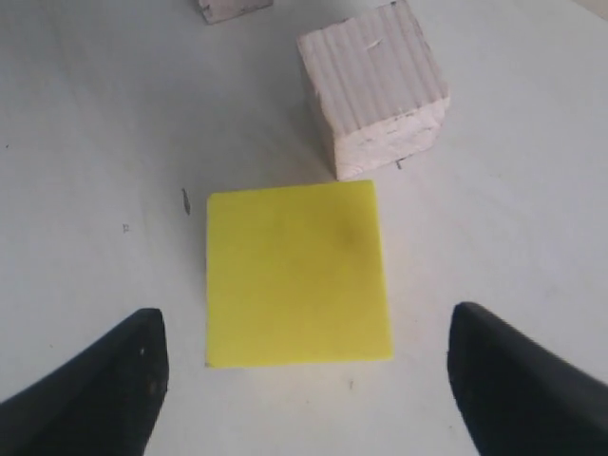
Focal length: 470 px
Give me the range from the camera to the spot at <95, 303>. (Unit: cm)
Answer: 22.6 cm.
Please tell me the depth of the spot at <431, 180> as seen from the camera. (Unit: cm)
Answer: 22.6 cm.
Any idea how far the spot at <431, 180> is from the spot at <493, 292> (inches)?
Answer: 2.3 in.
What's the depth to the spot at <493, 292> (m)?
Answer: 0.207 m.
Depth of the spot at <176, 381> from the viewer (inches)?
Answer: 8.3 in.
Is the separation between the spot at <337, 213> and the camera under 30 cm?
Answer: Yes.
